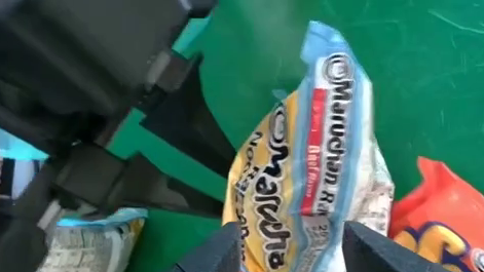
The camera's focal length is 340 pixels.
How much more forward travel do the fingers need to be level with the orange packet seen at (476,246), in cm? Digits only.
1.1
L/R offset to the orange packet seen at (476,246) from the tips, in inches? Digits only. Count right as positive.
2.6
